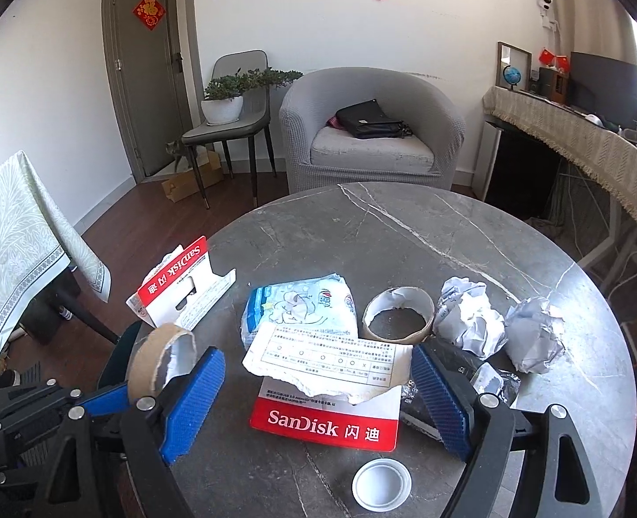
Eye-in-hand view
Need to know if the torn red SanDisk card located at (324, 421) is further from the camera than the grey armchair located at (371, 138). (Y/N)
N
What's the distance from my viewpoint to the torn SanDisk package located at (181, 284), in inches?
In camera coordinates, the torn SanDisk package located at (181, 284) has a depth of 7.8 in.
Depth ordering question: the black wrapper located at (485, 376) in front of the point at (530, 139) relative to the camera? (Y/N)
Y
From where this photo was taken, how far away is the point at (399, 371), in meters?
The range from the camera to the point at (399, 371) is 0.103 m.
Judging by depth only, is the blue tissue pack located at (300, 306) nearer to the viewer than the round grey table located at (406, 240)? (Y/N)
Y
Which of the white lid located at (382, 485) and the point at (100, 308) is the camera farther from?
Comparing the point at (100, 308) and the white lid located at (382, 485), the more distant object is the point at (100, 308).
